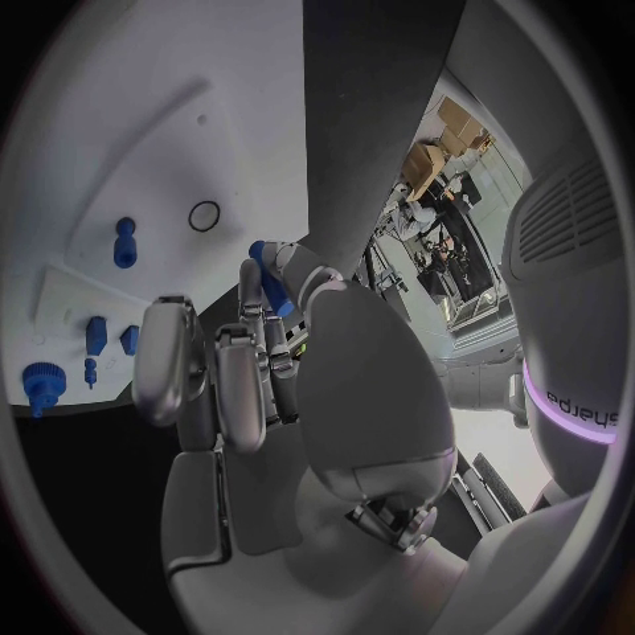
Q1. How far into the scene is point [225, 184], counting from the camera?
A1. It's about 4 in away.

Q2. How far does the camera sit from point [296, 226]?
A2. Its depth is about 7 in.

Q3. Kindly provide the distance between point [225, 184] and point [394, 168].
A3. 8 in

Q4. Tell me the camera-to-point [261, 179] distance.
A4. 4 in, roughly.

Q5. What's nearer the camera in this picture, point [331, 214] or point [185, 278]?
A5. The nearer one is point [185, 278].

